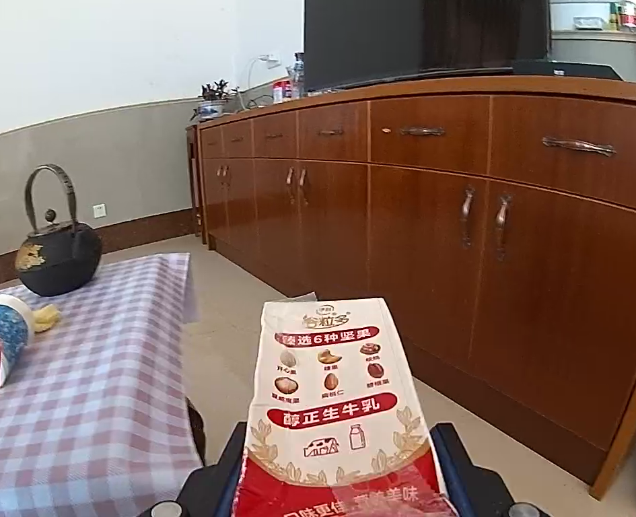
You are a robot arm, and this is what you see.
The estimated depth of the spot at (404, 27) from the camera is 119.2 cm.
As the crow flies, the milk carton near (338, 434) to the spot at (404, 27) is 138.9 cm.
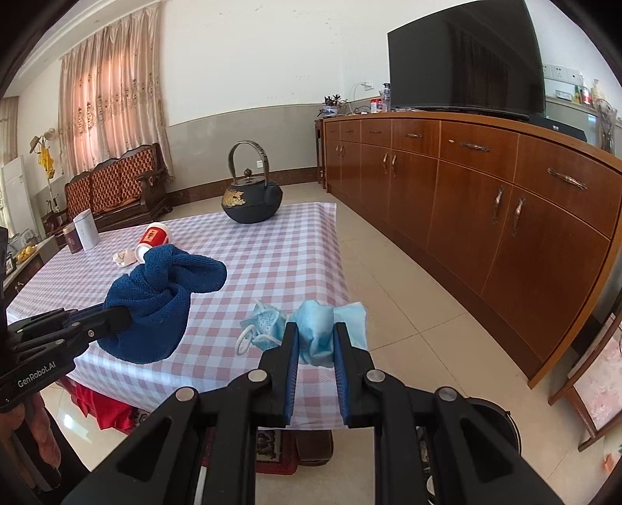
The estimated depth of the wooden sofa near (116, 186) from the camera is 189.2 cm.
As the crow flies, the wooden sofa near (116, 186) to the spot at (279, 357) is 301.6 cm.
